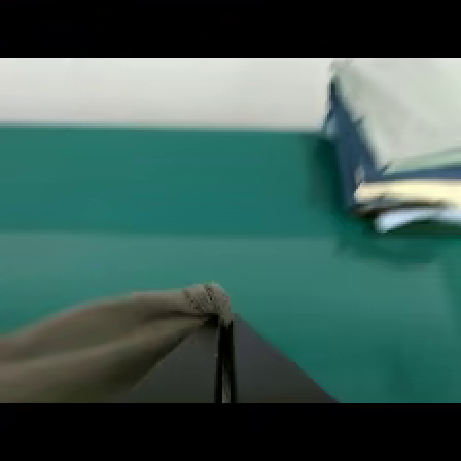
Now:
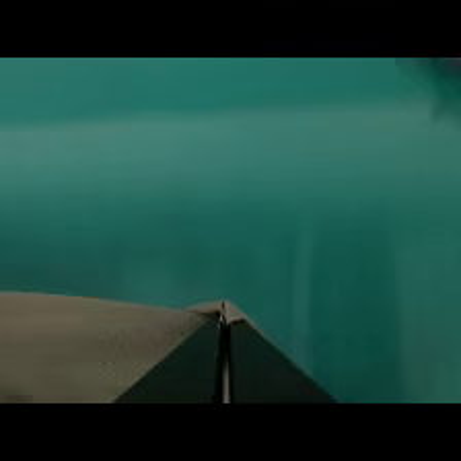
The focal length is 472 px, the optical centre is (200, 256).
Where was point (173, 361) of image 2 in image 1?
on the gripper
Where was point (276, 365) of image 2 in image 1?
on the gripper
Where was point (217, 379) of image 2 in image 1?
on the gripper
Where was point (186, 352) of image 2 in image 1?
on the gripper
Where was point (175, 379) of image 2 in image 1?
on the gripper
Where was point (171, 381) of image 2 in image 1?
on the gripper
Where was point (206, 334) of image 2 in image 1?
on the gripper
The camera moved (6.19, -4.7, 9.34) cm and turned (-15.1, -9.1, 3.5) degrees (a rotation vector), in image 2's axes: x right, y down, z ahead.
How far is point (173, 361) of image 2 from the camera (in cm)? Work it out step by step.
In image 1: it moves with the camera, so can't triangulate
Depth ~ 12.5 cm
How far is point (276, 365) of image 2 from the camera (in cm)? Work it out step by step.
In image 1: it moves with the camera, so can't triangulate
Depth ~ 12.4 cm
